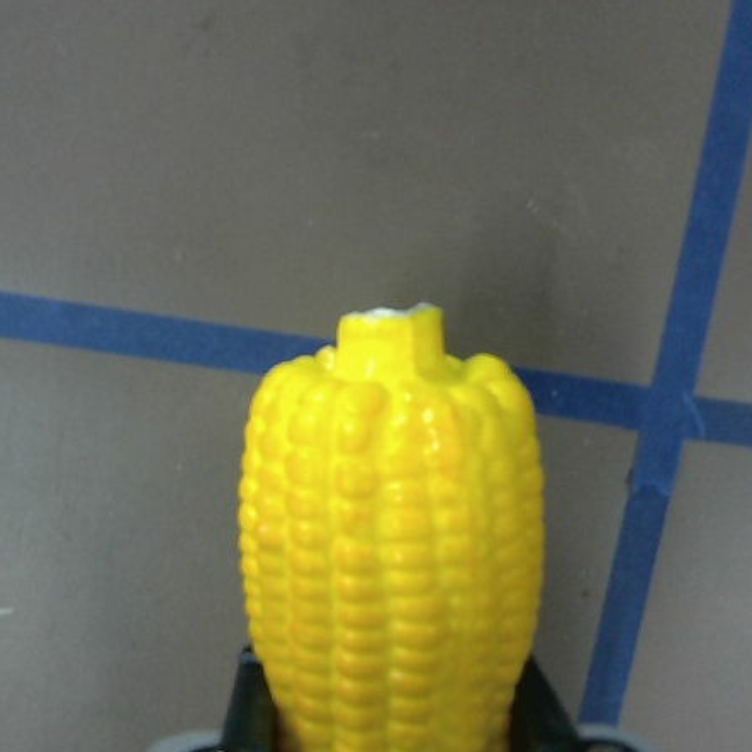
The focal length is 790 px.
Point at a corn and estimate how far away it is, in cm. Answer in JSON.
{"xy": [391, 542], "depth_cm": 11.4}
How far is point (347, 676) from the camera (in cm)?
12.0
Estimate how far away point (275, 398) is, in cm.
12.5
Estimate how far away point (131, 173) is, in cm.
16.8
